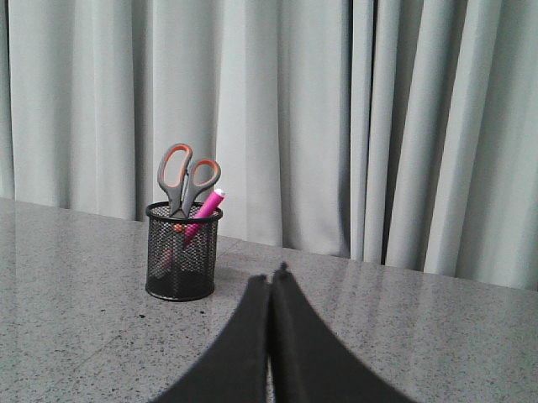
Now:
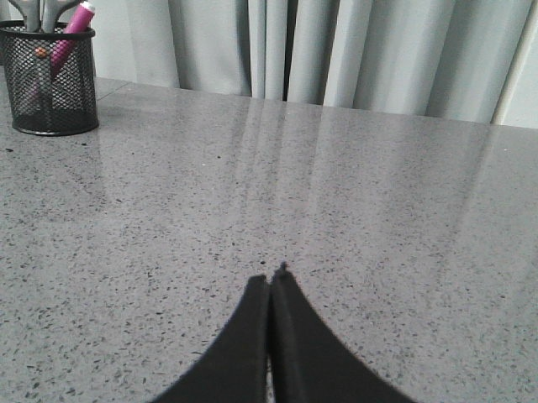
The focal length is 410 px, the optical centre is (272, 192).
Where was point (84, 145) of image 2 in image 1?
[202, 313]
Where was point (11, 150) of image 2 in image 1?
[143, 316]
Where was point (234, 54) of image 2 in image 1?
[334, 219]
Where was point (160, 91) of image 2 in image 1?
[266, 250]
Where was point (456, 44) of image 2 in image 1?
out of view
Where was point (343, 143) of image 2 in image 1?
[449, 325]
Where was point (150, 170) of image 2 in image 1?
hidden
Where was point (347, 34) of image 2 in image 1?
[446, 207]
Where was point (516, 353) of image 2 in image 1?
out of view
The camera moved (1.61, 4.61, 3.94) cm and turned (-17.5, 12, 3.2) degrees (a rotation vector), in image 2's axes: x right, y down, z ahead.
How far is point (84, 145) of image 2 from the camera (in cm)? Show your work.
In image 1: (202, 313)
Lens distortion: small
With the camera's turn undone = (202, 313) rotated by (17.5, -12, -3.2) degrees = (117, 193)
Disparity in y = 193 - 145 = 48 px
Pixels from centre = 193 - 192 = 1 px
Depth = (focal length * move down - pixels from centre * move ahead) / disparity = (410 * 4.61 - 1 * 3.94) / 48 = (1890.1 - 3.94) / 48 = 1886.16 / 48 = 39.3 cm
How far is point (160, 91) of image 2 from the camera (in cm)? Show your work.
In image 1: (266, 250)
Lens distortion: small
With the camera's turn undone = (266, 250) rotated by (17.5, -12, -3.2) degrees = (178, 126)
Disparity in y = 126 - 91 = 35 px
Pixels from centre = 126 - 192 = -66 px
Depth = (focal length * move down - pixels from centre * move ahead) / disparity = (410 * 4.61 - (-66) * 3.94) / 35 = (1890.1 - (-260.04)) / 35 = 2150.14 / 35 = 61.4 cm
